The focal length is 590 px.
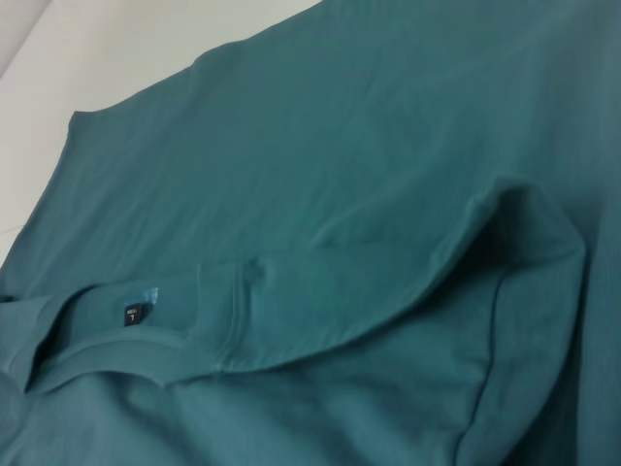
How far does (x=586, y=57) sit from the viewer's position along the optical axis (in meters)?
0.293

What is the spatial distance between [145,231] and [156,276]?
2.14 inches

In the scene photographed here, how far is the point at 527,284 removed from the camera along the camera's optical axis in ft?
0.796

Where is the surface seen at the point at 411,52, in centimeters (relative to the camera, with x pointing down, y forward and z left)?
(-11.7, 37.7, -6.1)

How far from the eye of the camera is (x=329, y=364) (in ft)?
0.904

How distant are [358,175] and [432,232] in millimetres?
71

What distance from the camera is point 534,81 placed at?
11.96 inches

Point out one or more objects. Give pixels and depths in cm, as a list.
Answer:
- shirt (340, 146): 36.5 cm

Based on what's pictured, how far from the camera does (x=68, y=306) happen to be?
432 mm

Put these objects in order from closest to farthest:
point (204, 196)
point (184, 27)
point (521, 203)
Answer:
point (521, 203) < point (204, 196) < point (184, 27)

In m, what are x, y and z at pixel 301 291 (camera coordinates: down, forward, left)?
(0.030, 0.312, 0.008)

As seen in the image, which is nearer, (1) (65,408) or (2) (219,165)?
(1) (65,408)

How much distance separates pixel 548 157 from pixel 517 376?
10.6 centimetres

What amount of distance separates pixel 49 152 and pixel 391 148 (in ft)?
1.522

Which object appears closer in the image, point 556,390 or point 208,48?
point 556,390

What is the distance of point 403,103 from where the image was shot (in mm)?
354

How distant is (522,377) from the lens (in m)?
0.223

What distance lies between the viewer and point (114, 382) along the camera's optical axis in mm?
355
